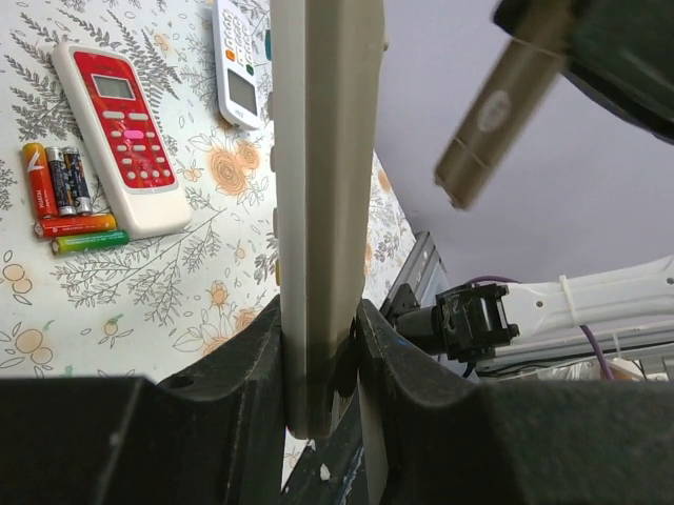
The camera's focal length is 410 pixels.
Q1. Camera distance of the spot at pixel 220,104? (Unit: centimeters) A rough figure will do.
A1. Its depth is about 37 cm.

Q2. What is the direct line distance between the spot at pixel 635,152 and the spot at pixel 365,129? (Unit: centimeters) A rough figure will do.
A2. Approximately 70 cm.

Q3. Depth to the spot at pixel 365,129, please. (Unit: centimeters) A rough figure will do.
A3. It's 8 cm away.

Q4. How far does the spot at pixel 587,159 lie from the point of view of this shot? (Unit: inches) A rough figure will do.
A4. I'd say 25 in.

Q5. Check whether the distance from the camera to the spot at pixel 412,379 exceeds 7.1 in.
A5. no

